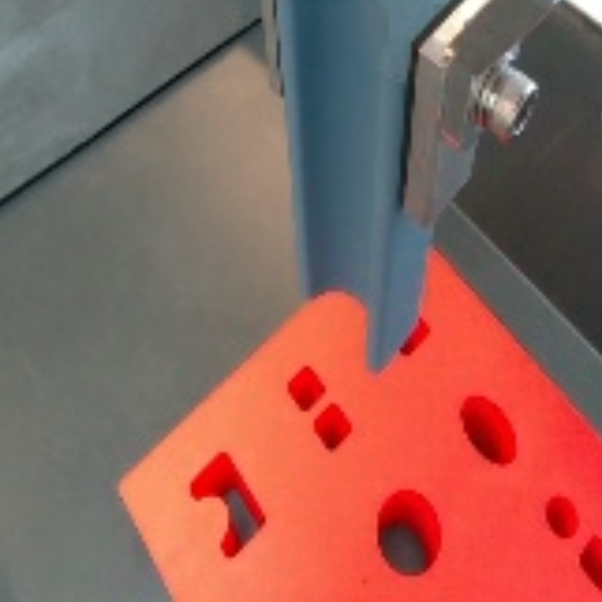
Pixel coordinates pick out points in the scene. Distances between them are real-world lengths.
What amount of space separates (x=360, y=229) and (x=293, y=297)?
0.266 meters

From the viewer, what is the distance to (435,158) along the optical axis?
120mm

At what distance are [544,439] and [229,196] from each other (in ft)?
0.908

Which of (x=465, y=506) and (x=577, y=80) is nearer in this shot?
(x=465, y=506)

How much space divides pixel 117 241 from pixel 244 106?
146 mm

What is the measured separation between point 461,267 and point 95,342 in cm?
27.8

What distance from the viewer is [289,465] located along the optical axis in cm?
34.1

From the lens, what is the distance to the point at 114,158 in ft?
1.646

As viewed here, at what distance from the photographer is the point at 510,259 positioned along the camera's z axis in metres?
0.451

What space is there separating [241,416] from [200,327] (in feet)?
0.316

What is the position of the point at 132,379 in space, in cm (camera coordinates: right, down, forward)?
(-11.7, 4.1, 41.9)

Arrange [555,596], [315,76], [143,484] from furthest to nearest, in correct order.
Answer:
[143,484]
[555,596]
[315,76]

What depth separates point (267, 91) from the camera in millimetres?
531

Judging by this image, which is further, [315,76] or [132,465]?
[132,465]

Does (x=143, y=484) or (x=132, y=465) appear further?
(x=132, y=465)

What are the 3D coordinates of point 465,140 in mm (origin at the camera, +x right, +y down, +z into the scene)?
(33, -24, 114)

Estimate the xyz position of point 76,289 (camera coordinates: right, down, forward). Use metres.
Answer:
(-0.169, -0.007, 0.450)

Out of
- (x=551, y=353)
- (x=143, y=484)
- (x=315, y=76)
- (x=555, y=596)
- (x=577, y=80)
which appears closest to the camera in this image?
(x=315, y=76)

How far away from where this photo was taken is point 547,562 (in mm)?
315

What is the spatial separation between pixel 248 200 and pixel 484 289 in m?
0.196

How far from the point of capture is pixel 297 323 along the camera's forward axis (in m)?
0.378

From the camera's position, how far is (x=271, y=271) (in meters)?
0.452

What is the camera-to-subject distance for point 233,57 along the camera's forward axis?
0.549 m
